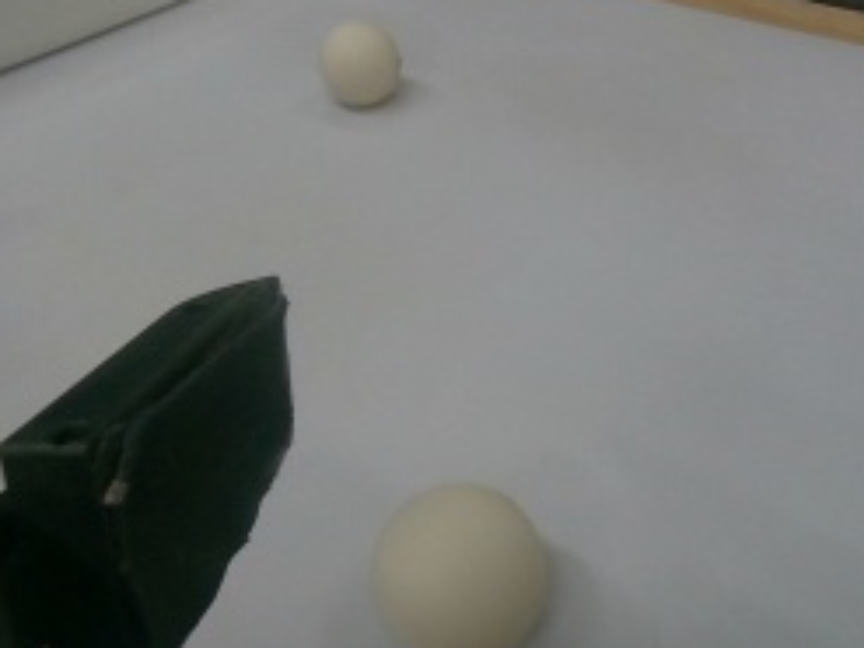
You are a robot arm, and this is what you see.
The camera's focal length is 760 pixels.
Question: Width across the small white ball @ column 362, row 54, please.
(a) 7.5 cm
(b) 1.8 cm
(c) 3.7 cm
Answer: c

